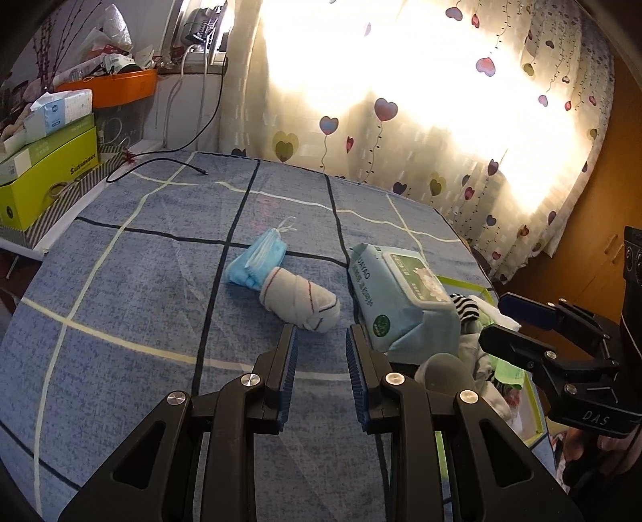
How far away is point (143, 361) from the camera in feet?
0.551

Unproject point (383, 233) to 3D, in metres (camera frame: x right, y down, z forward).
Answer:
(0.120, -0.067, 0.444)

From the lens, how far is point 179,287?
0.235 metres

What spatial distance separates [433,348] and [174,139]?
765mm

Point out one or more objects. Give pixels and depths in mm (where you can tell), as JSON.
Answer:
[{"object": "orange tray", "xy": [120, 86]}, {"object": "black cable", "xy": [160, 158]}, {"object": "rolled grey sock", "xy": [298, 298], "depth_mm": 228}, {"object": "wooden wardrobe", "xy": [601, 225]}, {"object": "folded blue face mask", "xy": [257, 263], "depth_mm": 246}]

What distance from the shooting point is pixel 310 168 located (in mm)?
566

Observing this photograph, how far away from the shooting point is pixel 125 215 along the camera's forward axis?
0.907 ft

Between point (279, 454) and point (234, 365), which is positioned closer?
point (279, 454)

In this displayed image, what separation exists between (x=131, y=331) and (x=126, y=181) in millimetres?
316

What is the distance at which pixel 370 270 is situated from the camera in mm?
287

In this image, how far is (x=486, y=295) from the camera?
14.41 inches

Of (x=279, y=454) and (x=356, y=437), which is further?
(x=356, y=437)

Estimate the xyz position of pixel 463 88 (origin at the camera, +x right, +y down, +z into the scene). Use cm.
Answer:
(41.2, -52.0, 47.1)

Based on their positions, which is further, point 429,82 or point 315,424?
point 429,82

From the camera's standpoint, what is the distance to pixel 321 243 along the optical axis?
0.361m

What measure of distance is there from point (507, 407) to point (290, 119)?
650mm

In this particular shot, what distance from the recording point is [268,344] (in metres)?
0.226

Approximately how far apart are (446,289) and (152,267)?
0.413 metres
